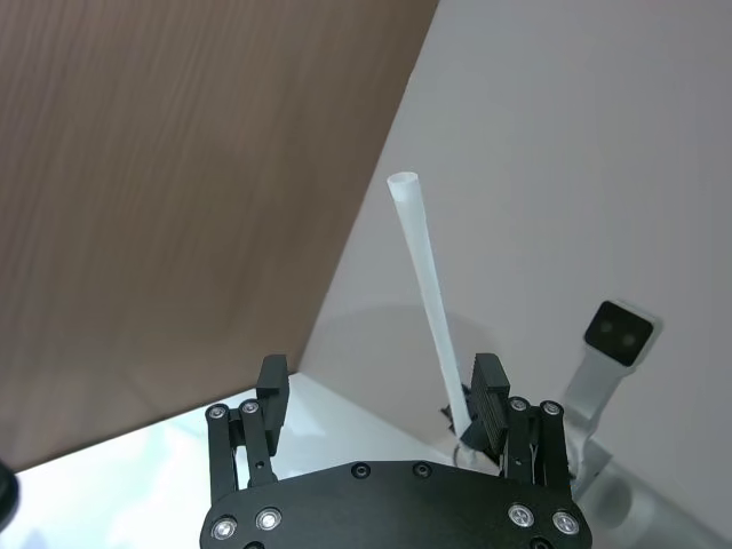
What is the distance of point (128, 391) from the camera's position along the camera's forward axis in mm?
514

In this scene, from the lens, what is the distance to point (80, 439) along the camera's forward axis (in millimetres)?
478

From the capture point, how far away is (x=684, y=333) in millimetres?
628

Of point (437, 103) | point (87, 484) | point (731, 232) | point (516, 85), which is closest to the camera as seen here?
point (87, 484)

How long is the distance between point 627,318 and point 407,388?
0.533m

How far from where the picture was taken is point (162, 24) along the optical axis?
1.212ft

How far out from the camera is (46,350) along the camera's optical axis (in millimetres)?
400

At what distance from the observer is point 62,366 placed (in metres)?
0.422

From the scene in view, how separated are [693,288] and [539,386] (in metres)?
0.259

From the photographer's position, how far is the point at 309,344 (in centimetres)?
90.5

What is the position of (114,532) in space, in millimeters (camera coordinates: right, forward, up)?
(-225, 401, -231)

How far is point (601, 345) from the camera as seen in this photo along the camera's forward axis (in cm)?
34.8

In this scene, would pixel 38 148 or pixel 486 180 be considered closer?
pixel 38 148

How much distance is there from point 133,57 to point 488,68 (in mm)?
554

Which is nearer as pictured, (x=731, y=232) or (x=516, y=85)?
(x=731, y=232)

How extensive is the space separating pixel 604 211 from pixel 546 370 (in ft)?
0.855

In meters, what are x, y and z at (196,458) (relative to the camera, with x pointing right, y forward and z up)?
(-0.204, 0.542, -0.220)

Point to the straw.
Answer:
(430, 287)
